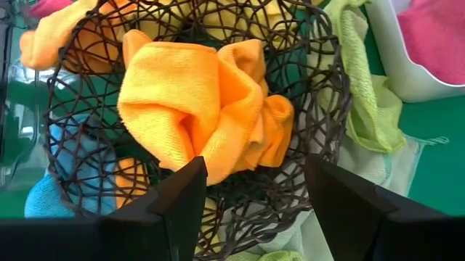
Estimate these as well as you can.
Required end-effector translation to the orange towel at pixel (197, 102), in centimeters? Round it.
4cm left / 1cm up / 10cm forward
